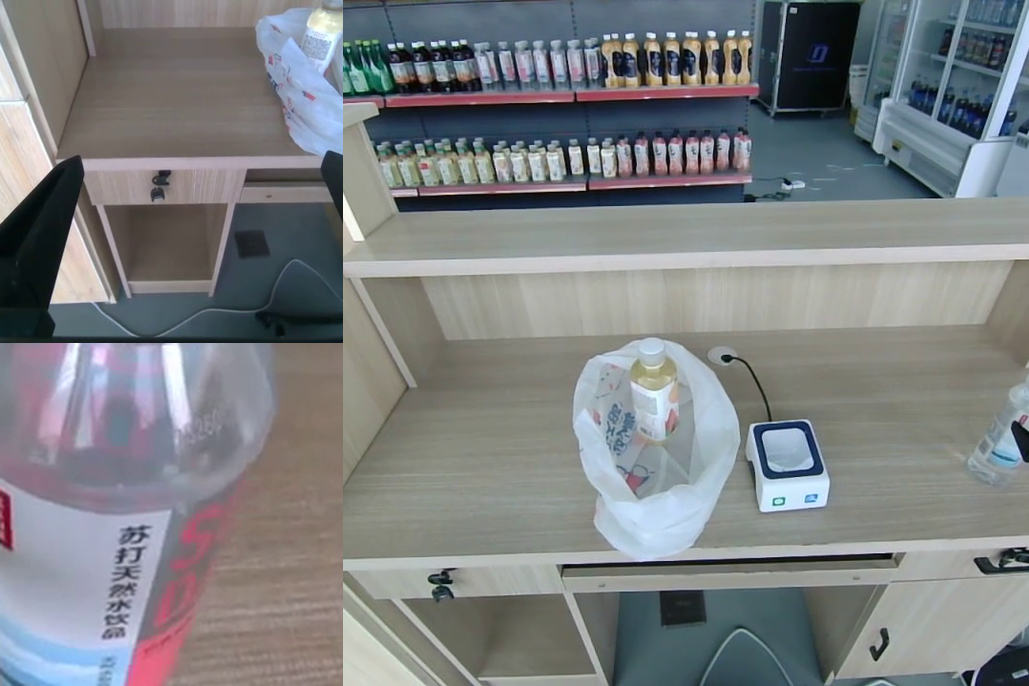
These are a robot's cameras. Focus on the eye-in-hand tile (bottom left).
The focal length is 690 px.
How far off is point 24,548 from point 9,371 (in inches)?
1.21

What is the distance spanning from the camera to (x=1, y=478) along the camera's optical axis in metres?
0.108

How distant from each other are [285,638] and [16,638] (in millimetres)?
137

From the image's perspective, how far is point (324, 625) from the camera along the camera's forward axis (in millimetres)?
262

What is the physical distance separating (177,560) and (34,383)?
0.132ft

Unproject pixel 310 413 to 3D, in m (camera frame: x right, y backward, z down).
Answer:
(0.065, -0.325, -0.047)

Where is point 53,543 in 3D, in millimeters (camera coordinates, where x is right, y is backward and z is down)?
(-19, -114, 5)

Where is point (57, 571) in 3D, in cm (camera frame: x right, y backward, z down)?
(-1.9, -11.9, 1.0)

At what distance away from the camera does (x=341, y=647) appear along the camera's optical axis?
0.847 ft

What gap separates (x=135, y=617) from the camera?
0.133 metres

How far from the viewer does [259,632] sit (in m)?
0.256

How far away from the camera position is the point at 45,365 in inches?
3.89

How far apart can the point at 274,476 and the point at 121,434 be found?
0.675 feet

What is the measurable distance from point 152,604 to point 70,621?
0.016 metres

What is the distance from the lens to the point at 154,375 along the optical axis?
0.320ft

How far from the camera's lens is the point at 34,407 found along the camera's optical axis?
10.2 centimetres

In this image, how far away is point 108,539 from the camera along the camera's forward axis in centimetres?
11.2
